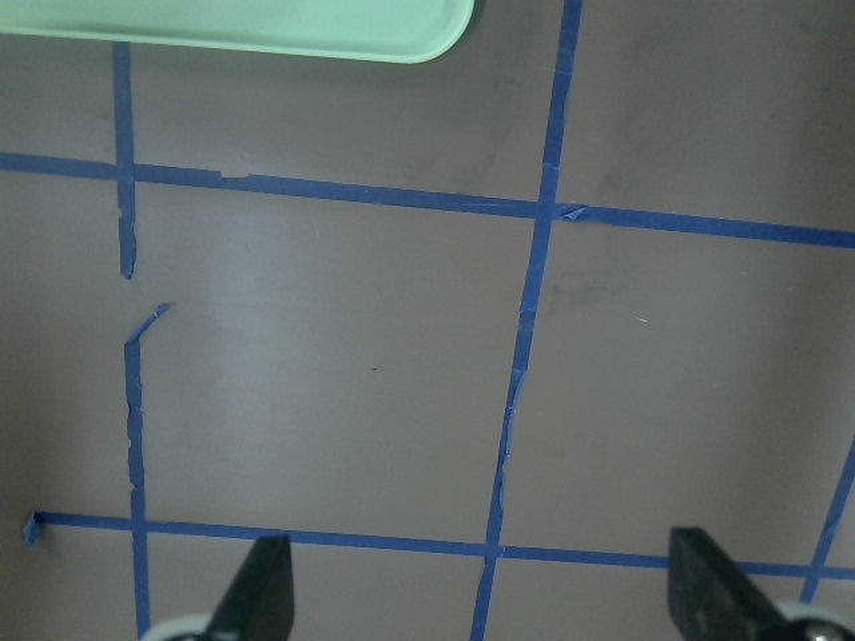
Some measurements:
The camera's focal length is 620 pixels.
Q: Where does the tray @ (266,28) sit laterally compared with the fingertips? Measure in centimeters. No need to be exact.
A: 10 to the left
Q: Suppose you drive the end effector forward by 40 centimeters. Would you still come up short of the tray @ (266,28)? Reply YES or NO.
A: NO
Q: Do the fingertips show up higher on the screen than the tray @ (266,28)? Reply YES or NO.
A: NO
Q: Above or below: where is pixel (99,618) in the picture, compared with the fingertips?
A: below
